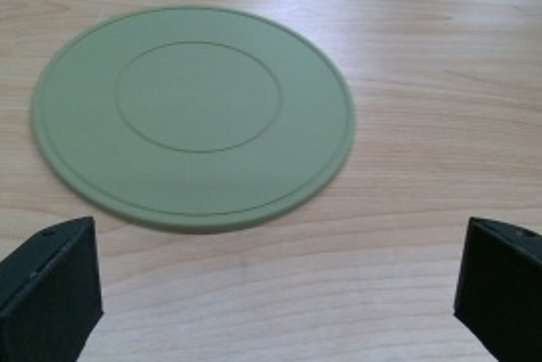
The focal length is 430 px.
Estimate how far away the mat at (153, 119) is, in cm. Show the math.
Real size ≈ 15.4 cm
Edge pixels: (34, 119), (354, 119)
Size in pixels = 354 - 34 = 320 px
Depth = focal length * real size / size in pixels = 430 * 15.4 / 320 = 20.7 cm
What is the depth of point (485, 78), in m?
0.25
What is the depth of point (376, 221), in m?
0.19
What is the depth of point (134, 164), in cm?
18.8
